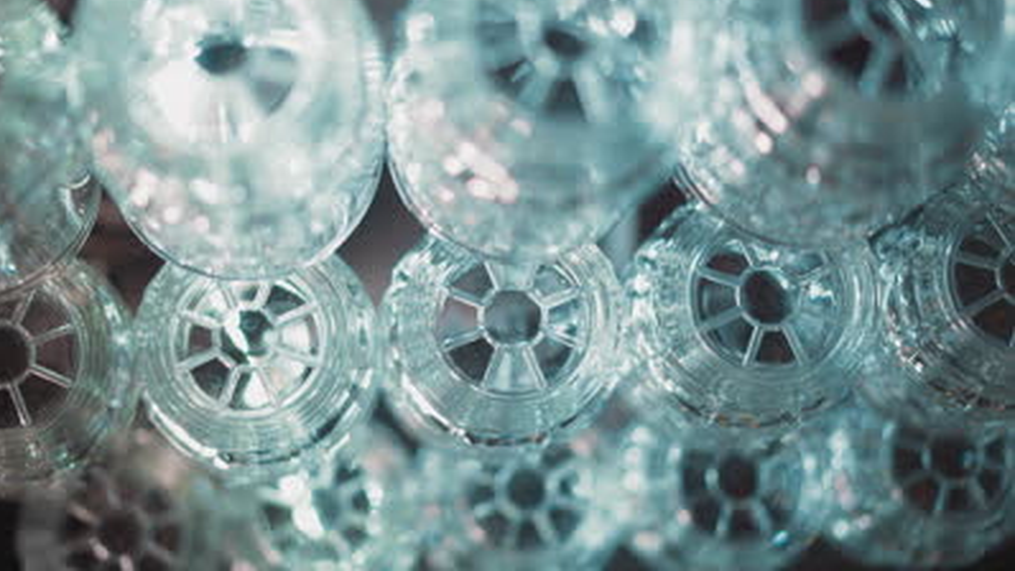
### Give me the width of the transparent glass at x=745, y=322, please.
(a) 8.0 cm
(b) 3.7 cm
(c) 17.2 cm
a

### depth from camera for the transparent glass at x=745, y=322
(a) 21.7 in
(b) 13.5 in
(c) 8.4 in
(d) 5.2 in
a

